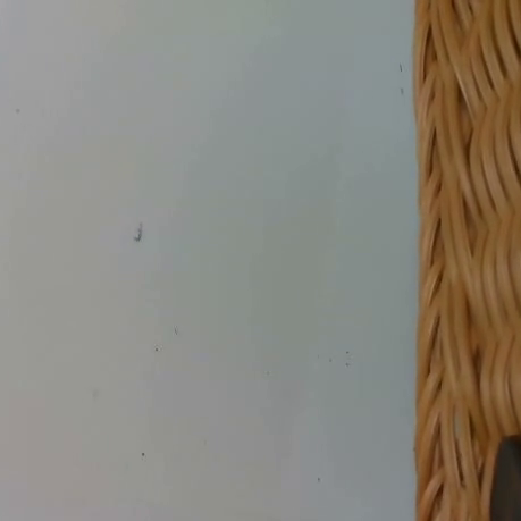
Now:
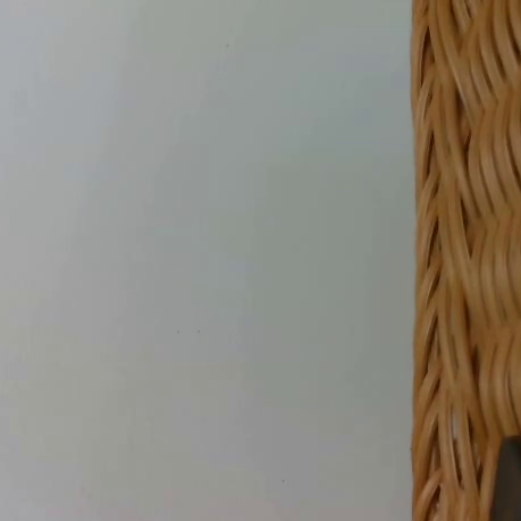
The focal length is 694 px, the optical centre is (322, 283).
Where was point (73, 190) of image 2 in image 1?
out of view
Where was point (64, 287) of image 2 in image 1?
out of view
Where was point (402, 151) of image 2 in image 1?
out of view
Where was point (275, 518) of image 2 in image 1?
out of view
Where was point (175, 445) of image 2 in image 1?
out of view
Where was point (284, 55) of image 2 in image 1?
out of view
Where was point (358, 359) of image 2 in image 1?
out of view
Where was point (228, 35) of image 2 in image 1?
out of view
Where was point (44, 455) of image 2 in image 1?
out of view
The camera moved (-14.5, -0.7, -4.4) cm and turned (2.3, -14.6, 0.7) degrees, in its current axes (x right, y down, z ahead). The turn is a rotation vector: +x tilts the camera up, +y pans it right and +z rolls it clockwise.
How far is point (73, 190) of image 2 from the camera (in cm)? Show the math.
In image 1: out of view, so can't triangulate
Estimated depth ≈ 23.2 cm
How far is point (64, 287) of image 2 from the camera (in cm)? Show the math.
In image 1: out of view, so can't triangulate
Estimated depth ≈ 22.6 cm
